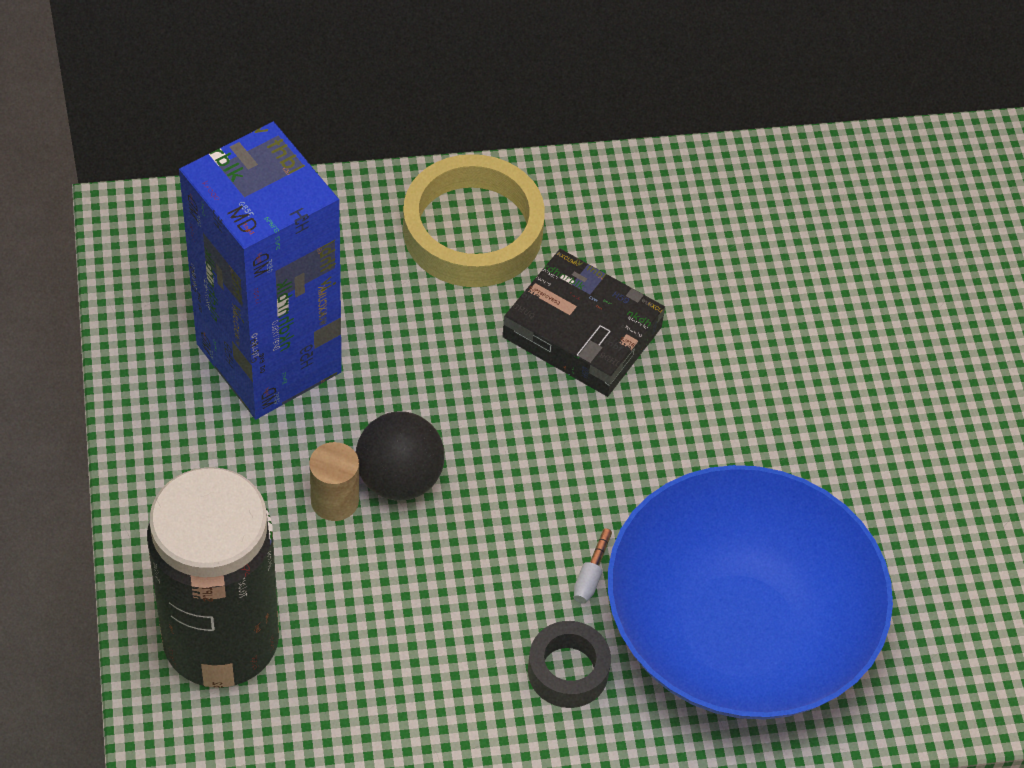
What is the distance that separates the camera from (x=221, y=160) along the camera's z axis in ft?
4.776

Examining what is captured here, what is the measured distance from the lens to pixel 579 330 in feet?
5.237

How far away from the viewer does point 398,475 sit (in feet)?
4.942

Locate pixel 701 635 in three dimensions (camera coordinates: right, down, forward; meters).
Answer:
(0.118, 0.156, 1.499)

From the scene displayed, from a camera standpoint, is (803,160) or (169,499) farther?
(803,160)

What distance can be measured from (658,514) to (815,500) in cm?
9.9

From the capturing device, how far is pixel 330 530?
1532mm

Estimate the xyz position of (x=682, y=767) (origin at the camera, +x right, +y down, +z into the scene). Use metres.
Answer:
(0.103, 0.231, 1.453)

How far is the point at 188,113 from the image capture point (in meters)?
1.926

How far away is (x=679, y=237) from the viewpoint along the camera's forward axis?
1.677m

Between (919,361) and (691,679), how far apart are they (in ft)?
0.980

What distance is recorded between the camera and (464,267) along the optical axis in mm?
1626

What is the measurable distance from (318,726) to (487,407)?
255 mm

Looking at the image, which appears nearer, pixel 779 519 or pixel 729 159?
pixel 779 519

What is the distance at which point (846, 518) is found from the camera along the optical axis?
1498 millimetres

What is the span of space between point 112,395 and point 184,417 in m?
0.051

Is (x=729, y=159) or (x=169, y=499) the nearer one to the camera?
(x=169, y=499)
